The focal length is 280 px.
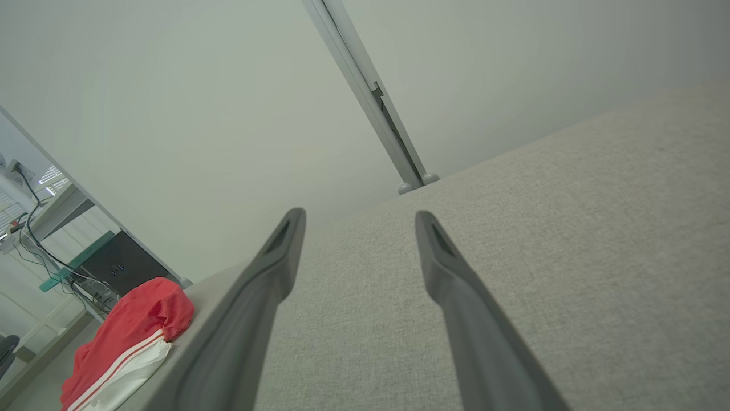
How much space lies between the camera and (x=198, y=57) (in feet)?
2.086

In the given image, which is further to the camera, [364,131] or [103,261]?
[103,261]

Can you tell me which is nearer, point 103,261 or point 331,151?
point 331,151

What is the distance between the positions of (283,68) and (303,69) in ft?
0.148

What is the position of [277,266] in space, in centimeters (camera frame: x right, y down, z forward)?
(-2.5, 1.8, 8.0)

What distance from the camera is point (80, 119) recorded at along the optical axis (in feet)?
2.528

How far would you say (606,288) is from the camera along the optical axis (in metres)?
0.175

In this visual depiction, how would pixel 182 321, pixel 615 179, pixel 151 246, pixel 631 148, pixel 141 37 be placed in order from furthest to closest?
pixel 151 246 → pixel 141 37 → pixel 182 321 → pixel 631 148 → pixel 615 179

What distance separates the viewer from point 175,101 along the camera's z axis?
70.0 cm

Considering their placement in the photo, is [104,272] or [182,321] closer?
[182,321]

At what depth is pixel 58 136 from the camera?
814mm

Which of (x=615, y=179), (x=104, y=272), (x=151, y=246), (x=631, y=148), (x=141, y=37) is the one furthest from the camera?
(x=104, y=272)

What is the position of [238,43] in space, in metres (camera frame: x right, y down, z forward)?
(-0.276, -0.351, 0.607)

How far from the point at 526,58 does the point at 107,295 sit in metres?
2.539

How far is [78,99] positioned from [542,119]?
1186mm

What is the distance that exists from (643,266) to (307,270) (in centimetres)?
33.6

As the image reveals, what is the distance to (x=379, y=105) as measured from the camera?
64.9 cm

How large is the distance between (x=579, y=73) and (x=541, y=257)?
525mm

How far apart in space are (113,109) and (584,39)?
1125 mm

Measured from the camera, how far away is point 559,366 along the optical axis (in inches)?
6.15

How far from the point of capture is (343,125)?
67.1 centimetres

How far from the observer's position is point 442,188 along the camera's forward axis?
0.392 metres

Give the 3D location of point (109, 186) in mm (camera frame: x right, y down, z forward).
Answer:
(-833, -52, 890)
